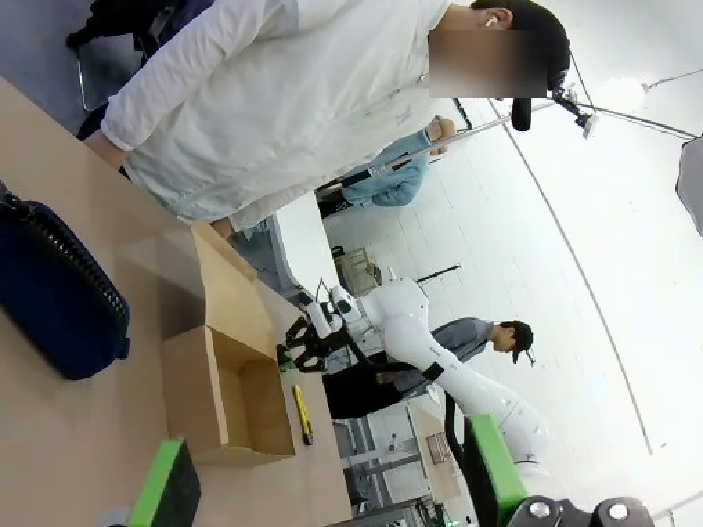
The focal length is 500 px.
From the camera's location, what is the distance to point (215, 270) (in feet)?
2.625

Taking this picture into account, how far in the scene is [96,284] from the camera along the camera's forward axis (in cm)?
46.9

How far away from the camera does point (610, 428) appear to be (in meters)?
3.665

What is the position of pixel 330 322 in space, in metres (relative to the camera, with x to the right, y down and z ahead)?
(-0.043, 0.121, 1.015)

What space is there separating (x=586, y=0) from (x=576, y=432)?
4342 mm

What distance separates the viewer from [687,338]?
367.9 cm

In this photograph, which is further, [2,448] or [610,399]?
[610,399]

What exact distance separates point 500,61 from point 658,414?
387.2 cm

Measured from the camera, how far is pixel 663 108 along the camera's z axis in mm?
3914

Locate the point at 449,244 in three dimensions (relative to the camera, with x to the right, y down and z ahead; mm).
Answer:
(932, -189, 4728)

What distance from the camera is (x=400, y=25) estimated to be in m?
0.808

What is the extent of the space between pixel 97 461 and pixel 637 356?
4348 mm

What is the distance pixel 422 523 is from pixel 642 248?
326.0 cm

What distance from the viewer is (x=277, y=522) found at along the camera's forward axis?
0.821m

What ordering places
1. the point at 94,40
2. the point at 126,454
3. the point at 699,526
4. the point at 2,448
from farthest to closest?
the point at 699,526 > the point at 94,40 > the point at 126,454 > the point at 2,448

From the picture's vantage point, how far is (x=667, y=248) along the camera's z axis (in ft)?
13.182

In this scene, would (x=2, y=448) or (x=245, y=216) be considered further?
(x=245, y=216)

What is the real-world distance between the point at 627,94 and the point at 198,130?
178.09 inches

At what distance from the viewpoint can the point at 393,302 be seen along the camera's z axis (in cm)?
105.9

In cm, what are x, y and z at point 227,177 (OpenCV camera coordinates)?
(-23.3, -16.4, 92.1)

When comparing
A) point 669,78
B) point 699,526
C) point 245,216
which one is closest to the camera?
point 245,216

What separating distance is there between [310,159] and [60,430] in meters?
0.681

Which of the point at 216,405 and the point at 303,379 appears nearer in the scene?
the point at 216,405
